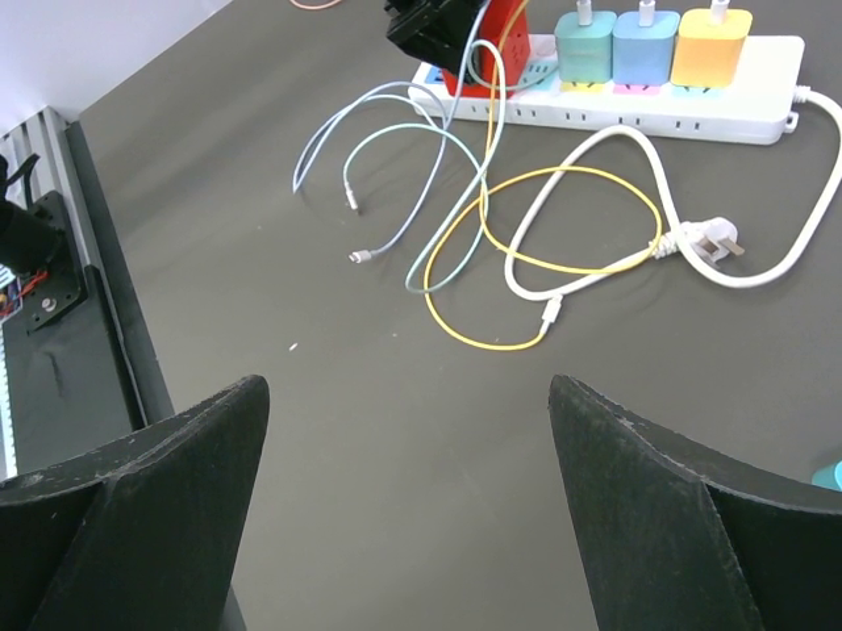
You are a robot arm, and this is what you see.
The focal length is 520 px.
What is the separation between the fingertips and the red cube at (x=503, y=33)? A rough figure will do.
Answer: 0.34 m
